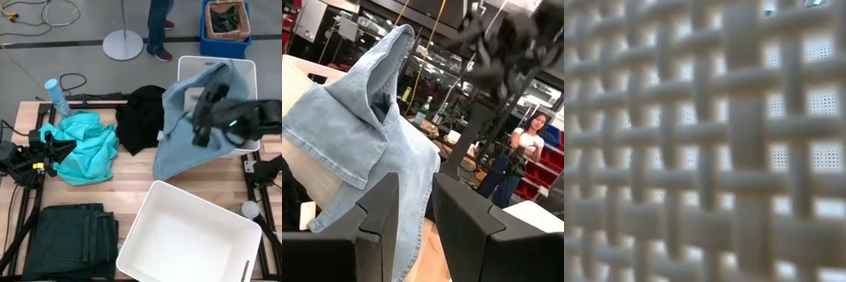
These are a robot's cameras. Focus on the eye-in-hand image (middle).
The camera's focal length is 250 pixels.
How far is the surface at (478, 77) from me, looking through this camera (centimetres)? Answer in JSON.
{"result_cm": 47.4}
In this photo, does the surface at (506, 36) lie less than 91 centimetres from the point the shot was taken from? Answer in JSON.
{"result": true}
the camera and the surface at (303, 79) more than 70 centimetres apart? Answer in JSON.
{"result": false}
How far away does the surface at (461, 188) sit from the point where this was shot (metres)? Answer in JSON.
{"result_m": 0.092}
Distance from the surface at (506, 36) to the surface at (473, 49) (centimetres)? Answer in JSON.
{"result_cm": 5.8}
